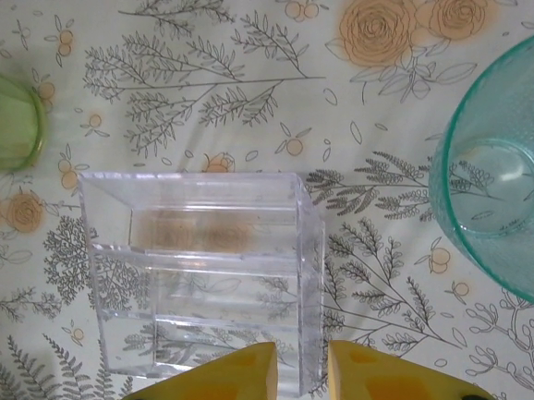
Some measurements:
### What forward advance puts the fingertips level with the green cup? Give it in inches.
I'd say 6.1 inches.

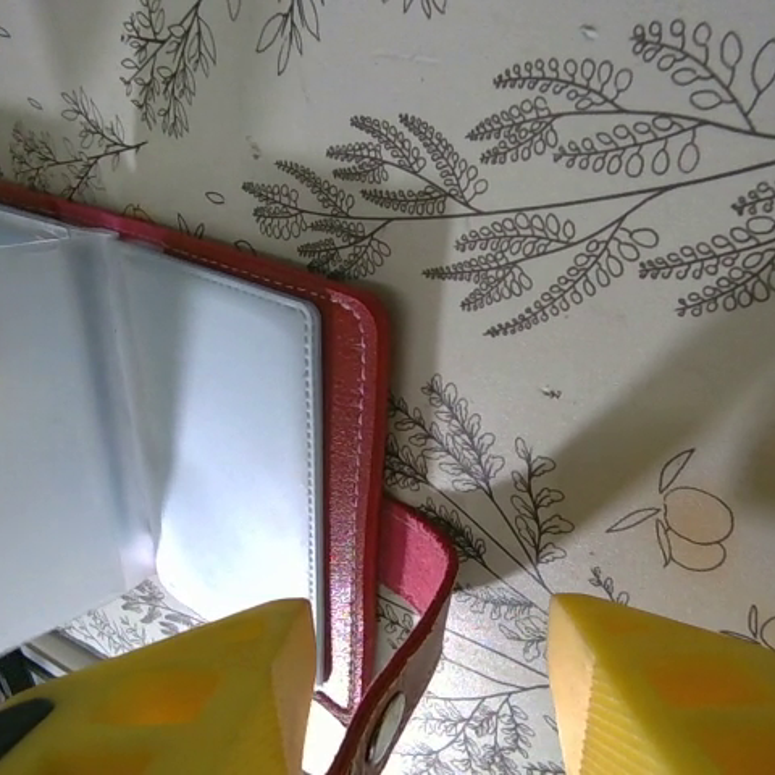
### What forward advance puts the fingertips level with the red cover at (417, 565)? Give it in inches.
I'd say 1.0 inches.

